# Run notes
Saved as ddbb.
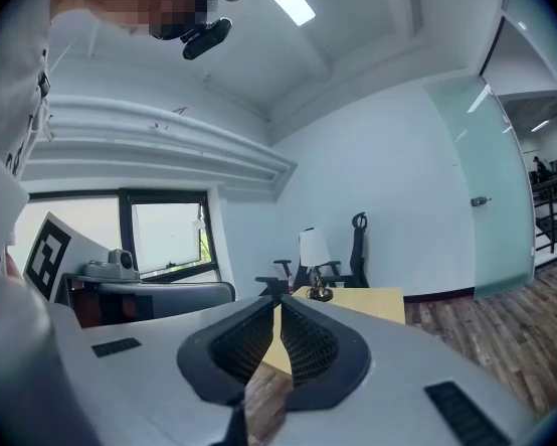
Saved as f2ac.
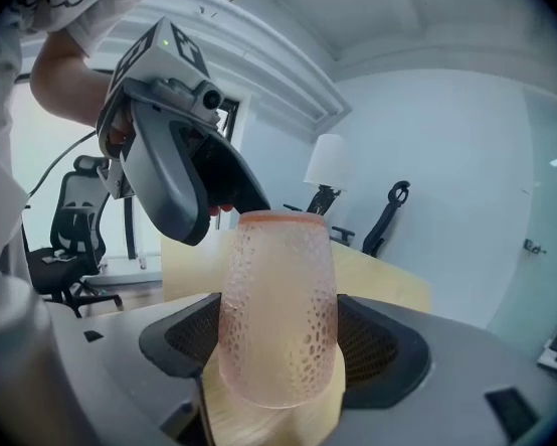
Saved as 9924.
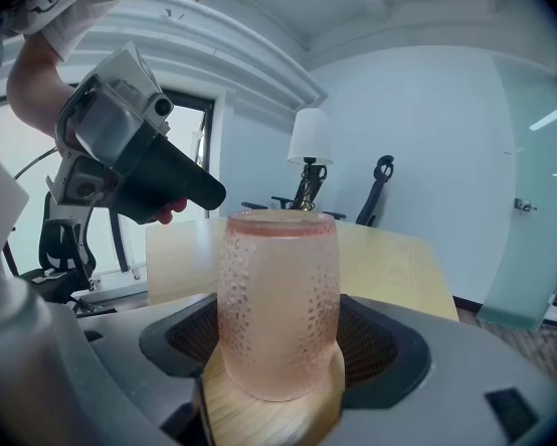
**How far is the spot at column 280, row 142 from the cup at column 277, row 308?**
~2.00 m.

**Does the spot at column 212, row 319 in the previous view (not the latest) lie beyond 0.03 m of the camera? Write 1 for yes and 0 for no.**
1

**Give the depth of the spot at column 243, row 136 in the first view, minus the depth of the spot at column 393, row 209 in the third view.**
0.79 m.

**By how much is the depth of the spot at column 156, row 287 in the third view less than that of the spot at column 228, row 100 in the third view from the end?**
1.73 m.

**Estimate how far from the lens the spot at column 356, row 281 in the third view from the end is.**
~1.27 m.

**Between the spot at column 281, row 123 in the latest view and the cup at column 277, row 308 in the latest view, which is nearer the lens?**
The cup at column 277, row 308 in the latest view.

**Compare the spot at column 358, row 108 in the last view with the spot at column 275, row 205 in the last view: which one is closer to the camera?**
The spot at column 358, row 108 in the last view.

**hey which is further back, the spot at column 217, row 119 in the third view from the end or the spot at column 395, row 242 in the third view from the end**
The spot at column 217, row 119 in the third view from the end.

